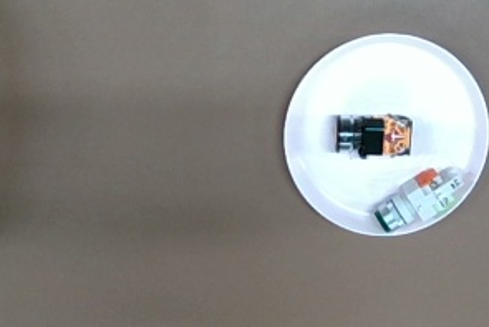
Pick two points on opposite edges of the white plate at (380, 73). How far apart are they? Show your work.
Actual size ~ 18.4 cm
Opposite edges: (284, 135), (488, 135)
Size in pixels = 488 - 284 = 204 px
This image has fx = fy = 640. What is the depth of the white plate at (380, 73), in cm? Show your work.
Distance = focal length * actual size / size in pixels = 640 * 18.4 / 204 = 57.7 cm
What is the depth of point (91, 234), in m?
0.626
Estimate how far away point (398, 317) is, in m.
0.638
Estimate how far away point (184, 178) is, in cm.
60.9
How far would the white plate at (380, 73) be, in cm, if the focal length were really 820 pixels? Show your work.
Distance = focal length * actual size / size in pixels = 820 * 18.4 / 204 = 74.0 cm
